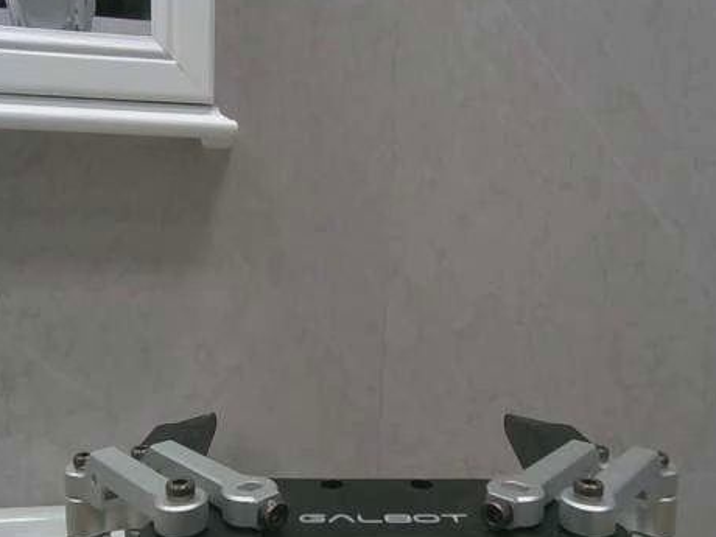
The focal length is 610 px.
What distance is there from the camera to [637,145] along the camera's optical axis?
2.237ft

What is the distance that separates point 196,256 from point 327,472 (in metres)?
0.275

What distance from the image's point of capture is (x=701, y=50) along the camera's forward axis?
0.682 m

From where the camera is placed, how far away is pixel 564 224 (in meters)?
0.678

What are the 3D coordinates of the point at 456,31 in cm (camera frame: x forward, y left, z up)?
(62.7, -10.0, 24.1)

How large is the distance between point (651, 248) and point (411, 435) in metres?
0.346

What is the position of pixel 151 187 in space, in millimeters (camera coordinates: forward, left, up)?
(584, 201, 79)

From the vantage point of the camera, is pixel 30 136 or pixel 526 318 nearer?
pixel 30 136

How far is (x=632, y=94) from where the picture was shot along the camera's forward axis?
67.2cm

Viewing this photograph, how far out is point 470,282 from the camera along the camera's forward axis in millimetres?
666

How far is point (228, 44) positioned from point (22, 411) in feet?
1.356

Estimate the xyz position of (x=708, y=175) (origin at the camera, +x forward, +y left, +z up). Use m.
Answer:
(0.704, -0.399, 0.106)

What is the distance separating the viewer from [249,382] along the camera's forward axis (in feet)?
2.060

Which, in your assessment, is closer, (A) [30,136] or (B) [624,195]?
(A) [30,136]

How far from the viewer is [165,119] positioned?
1.585 feet

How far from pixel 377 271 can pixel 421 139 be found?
0.145m

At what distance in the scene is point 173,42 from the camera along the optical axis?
18.80 inches

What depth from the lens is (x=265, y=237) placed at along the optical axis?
614 millimetres

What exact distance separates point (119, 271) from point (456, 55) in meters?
0.405

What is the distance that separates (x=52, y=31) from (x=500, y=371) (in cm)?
54.8
